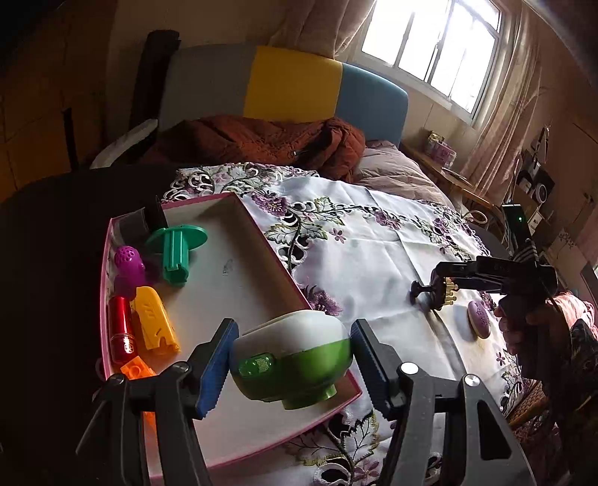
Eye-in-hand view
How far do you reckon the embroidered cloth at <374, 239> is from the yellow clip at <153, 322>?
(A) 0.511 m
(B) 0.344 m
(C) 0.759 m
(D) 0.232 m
(B) 0.344 m
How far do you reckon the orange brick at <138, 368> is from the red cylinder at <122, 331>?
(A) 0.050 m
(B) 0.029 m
(A) 0.050 m
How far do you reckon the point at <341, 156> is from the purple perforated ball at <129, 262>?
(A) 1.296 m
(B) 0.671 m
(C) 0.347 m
(B) 0.671 m
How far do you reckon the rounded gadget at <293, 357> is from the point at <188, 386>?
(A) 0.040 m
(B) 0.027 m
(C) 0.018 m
(A) 0.040 m
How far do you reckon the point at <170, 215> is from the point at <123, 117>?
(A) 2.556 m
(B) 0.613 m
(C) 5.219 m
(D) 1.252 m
(D) 1.252 m
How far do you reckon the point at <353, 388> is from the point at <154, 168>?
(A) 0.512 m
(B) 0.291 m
(A) 0.512 m
